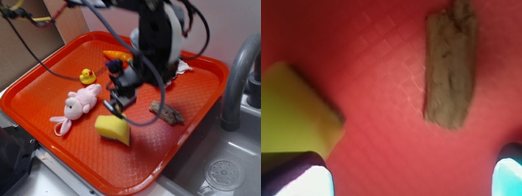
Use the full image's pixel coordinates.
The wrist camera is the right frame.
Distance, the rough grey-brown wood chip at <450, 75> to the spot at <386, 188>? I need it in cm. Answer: 8.5 centimetres
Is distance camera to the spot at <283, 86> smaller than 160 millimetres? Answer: Yes
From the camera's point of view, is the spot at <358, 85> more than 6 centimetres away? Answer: Yes
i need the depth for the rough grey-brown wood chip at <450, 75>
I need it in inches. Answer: 3.6 inches
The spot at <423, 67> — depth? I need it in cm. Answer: 10.6 centimetres
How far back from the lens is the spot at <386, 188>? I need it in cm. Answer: 13.6 centimetres
